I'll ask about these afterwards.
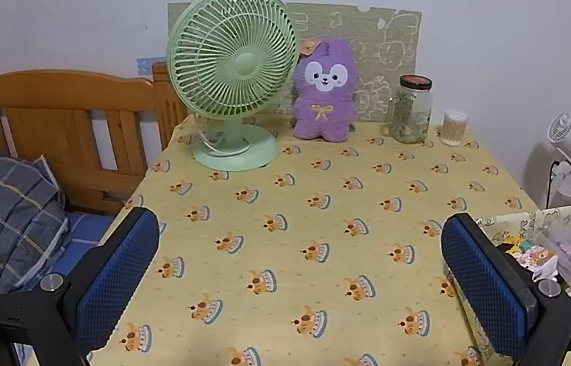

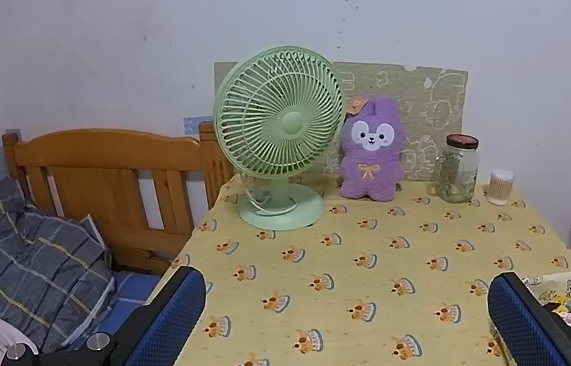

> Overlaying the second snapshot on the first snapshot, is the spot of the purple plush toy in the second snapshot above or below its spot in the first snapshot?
below
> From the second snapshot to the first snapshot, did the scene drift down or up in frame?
up
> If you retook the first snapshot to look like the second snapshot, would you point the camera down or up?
up
